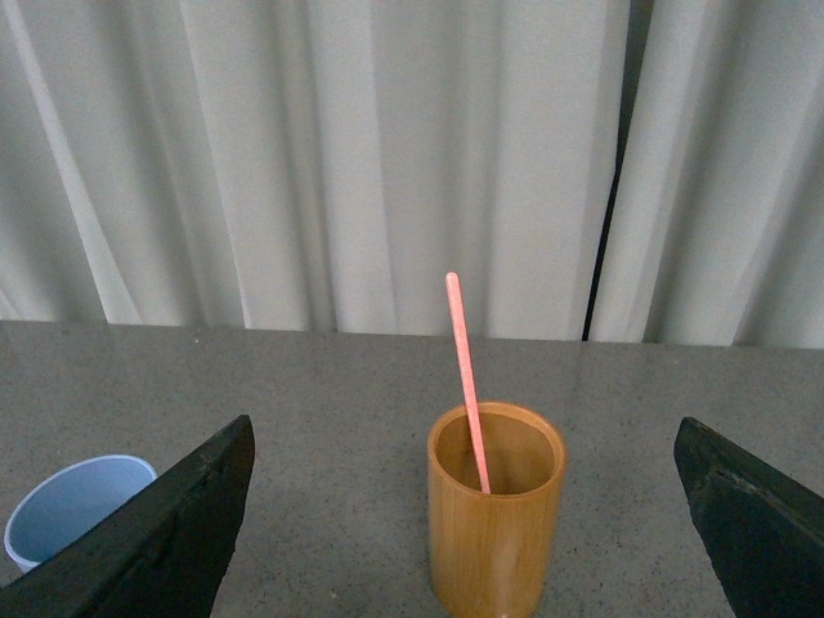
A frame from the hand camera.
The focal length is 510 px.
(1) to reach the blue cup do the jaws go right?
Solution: No.
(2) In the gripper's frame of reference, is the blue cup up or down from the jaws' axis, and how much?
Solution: Jog 191 millimeters down.
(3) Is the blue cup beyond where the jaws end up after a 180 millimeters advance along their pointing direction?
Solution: No.
